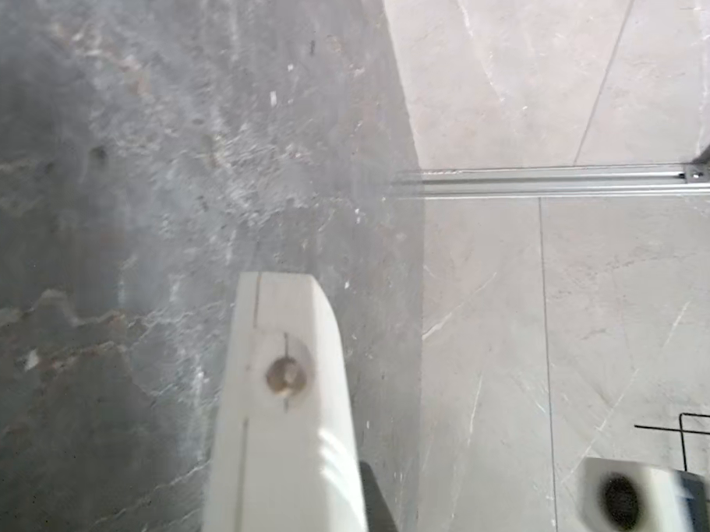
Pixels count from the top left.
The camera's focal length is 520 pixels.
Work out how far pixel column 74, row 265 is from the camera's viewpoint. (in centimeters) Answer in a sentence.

Pixel column 74, row 265 has a depth from the camera of 10.4 centimetres.

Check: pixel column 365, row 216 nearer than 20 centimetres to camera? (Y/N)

N.

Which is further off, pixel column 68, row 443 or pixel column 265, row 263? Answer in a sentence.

Looking at pixel column 68, row 443 and pixel column 265, row 263, the one further back is pixel column 265, row 263.

